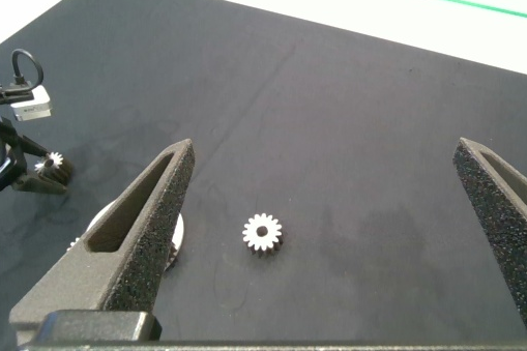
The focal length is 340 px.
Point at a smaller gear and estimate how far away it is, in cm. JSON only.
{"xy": [262, 232], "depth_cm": 45.7}
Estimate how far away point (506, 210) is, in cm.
9.4
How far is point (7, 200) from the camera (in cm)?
52.0
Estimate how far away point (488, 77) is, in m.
0.616
